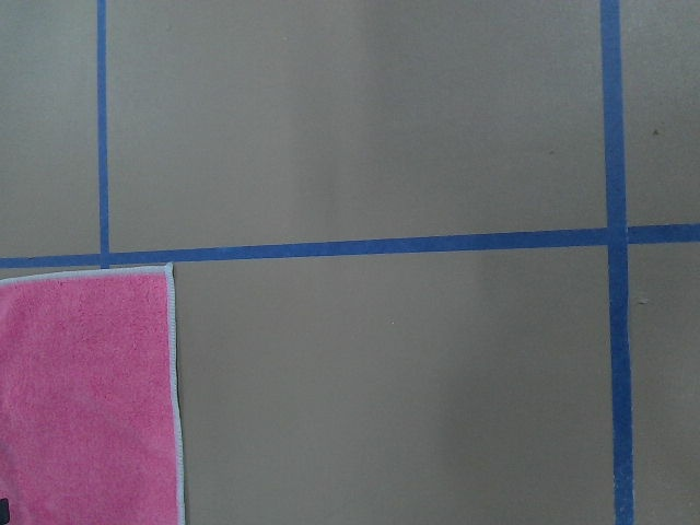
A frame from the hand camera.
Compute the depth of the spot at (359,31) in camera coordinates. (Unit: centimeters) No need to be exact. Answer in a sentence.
Looking through the camera, the spot at (359,31) is about 35 centimeters away.
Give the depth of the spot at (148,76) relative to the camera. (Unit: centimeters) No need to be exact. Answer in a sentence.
The z-distance from the camera to the spot at (148,76) is 43 centimeters.
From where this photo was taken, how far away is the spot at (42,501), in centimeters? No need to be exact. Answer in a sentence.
From the viewpoint of this photo, the spot at (42,501) is 46 centimeters away.
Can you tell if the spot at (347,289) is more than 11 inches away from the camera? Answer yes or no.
Yes
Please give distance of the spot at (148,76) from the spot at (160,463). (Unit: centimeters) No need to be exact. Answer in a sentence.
The segment joining the spot at (148,76) and the spot at (160,463) has a length of 32 centimeters.
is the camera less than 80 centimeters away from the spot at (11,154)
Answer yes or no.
Yes
